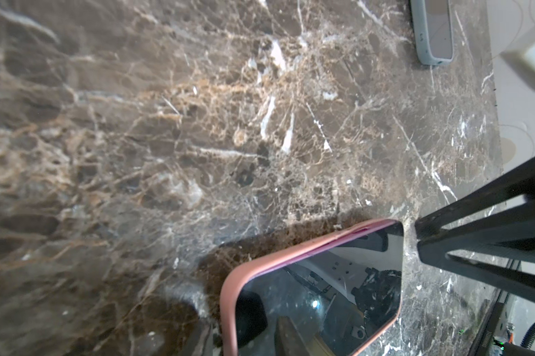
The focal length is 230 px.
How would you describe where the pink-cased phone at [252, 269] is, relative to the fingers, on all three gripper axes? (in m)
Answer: right by 0.004 m, up by 0.021 m, forward by 0.013 m
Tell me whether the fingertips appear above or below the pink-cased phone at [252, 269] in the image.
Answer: below
